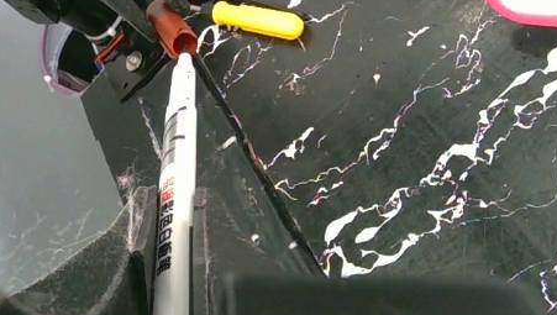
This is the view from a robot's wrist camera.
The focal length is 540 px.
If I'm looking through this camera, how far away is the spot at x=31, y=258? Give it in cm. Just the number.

49.5

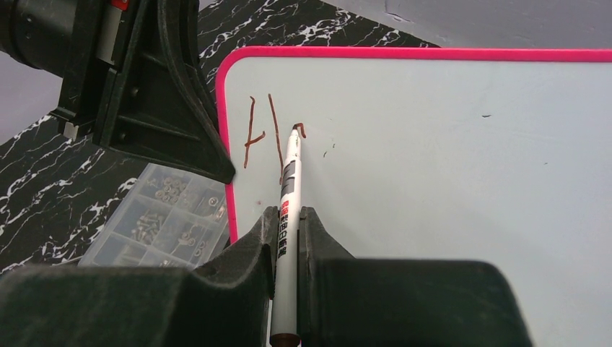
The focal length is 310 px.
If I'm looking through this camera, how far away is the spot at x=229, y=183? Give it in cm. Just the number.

21.9

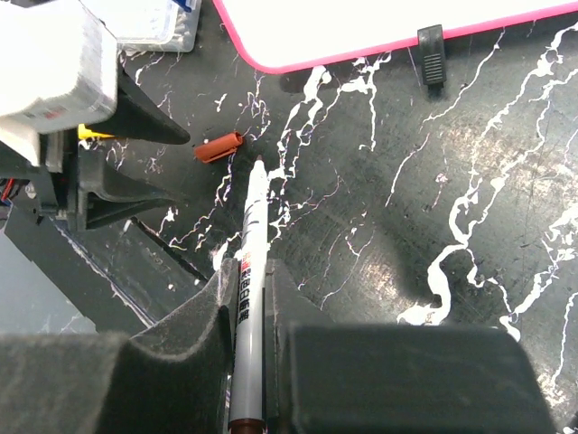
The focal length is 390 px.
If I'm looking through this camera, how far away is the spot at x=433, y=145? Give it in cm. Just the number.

25.3

